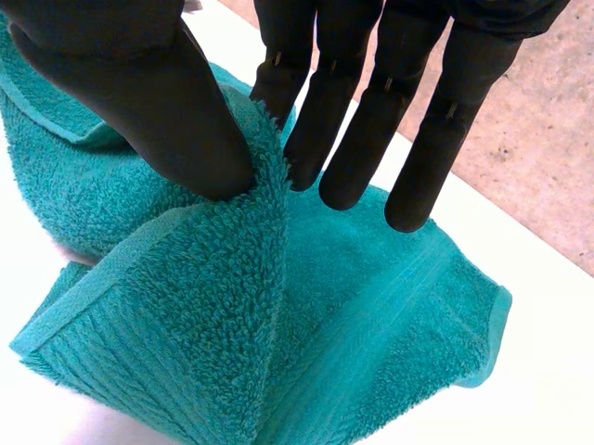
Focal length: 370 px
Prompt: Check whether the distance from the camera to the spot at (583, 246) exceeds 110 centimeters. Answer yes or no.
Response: No

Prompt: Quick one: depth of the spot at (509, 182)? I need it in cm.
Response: Maybe 59.7 centimeters.

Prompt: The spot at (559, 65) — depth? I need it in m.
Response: It's 0.525 meters away.

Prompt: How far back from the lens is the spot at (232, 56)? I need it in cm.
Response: It's roughly 58.1 centimeters from the lens.

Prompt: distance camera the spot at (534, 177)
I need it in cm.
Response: Somewhere near 57.5 centimeters.

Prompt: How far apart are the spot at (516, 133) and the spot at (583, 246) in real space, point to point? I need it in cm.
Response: About 20.1 centimeters apart.

